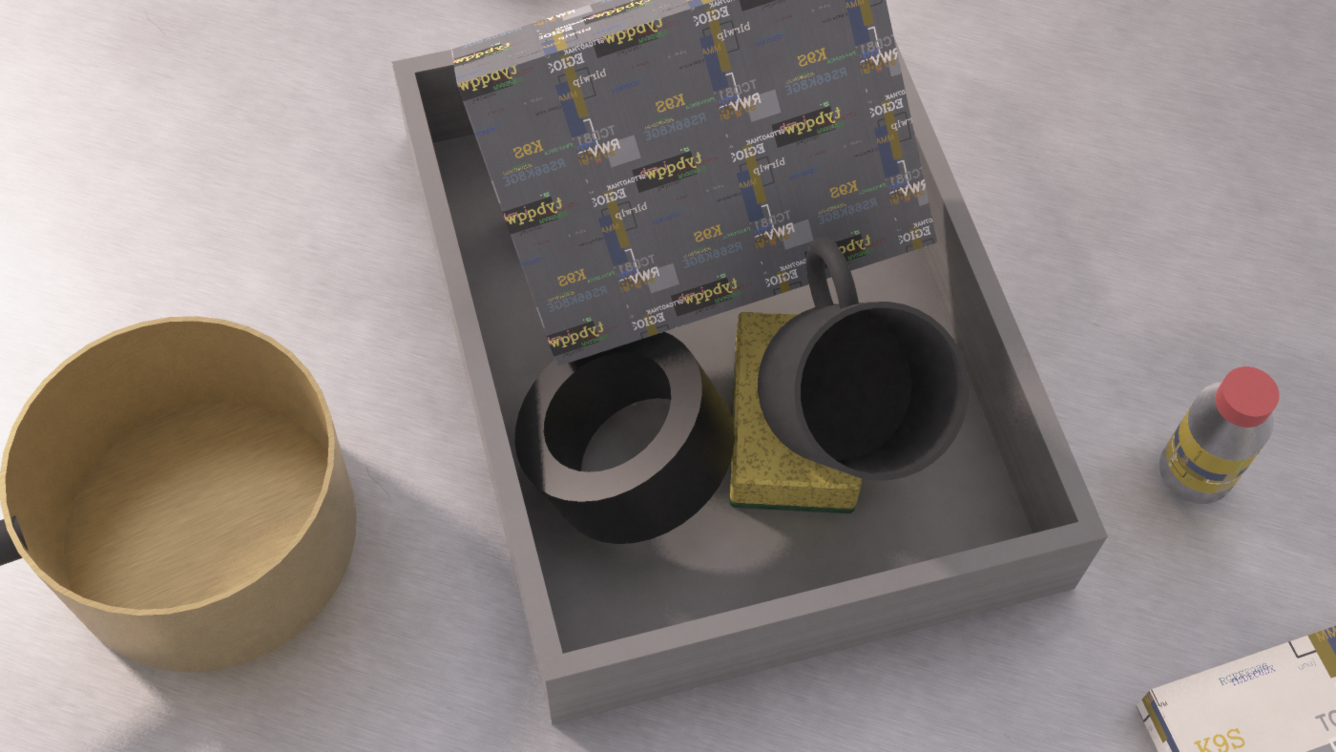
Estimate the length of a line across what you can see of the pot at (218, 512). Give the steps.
Actual span ≈ 19.0 cm
Edges: (42, 381), (331, 597)
Span in the image = √((331 − 42)² + (597 − 381)²) = 361 px
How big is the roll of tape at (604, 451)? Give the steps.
Actual span ≈ 10.8 cm
Edges: (543, 494), (708, 378)
Span in the image = √((708 − 543)² + (494 − 378)²) = 202 px
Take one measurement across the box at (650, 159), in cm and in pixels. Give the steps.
Actual span ≈ 21.9 cm
Edges: (501, 208), (901, 78)
Span in the image = √((901 − 501)² + (208 − 78)²) = 421 px
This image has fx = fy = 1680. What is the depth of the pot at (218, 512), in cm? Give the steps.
Distance from the camera = focal length × actual span / span in the image = 1680 × 19.0 / 361 = 88.4 cm
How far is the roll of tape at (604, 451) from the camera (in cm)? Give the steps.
Distance from the camera = focal length × actual span / span in the image = 1680 × 10.8 / 202 = 89.8 cm
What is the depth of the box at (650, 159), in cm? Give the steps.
Distance from the camera = focal length × actual span / span in the image = 1680 × 21.9 / 421 = 87.4 cm
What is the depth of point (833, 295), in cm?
102.6
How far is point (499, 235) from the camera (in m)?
1.042
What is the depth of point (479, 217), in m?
1.048
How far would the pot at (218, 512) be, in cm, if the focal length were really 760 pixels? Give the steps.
Distance from the camera = focal length × actual span / span in the image = 760 × 19.0 / 361 = 40.0 cm
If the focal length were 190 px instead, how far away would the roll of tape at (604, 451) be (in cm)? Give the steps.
Distance from the camera = focal length × actual span / span in the image = 190 × 10.8 / 202 = 10.2 cm
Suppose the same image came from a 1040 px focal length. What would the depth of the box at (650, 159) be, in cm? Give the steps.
Distance from the camera = focal length × actual span / span in the image = 1040 × 21.9 / 421 = 54.1 cm
